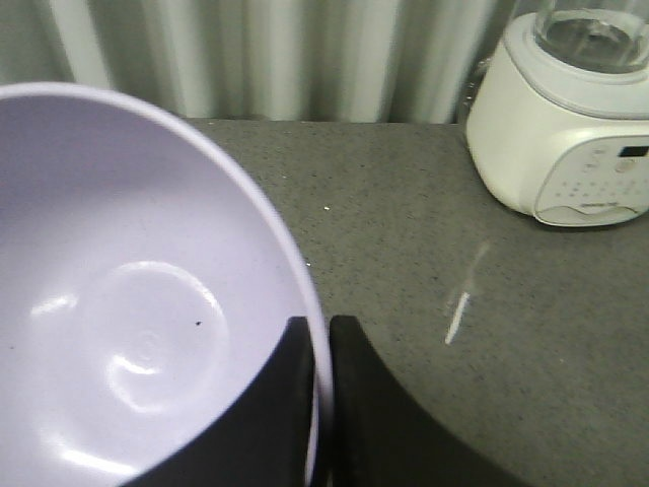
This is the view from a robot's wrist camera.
How far from the camera would you say point (282,320) is, in mm? Roughly is fine. Answer: 149
How far from the camera would you say point (254,407) is, in mm? Roughly is fine. Answer: 78
How far from the camera would you say point (387,228) is, in mm? Roughly is fine. Answer: 600
How far from the camera would you say point (201,428) is, in mm? Roughly is fine. Answer: 160
How far from the camera would you say point (264,209) is, in mm? Roughly is fine. Answer: 118
How far from the camera would you say point (215,237) is, in mm? Roughly is fine. Answer: 158
Measure point (254,407) to point (282,320), straight line. Report lengths in mm. Roughly is fine. Answer: 71
In the actual world, point (387,228) is how far from point (90,289), in mm? Roughly is fine. Answer: 458
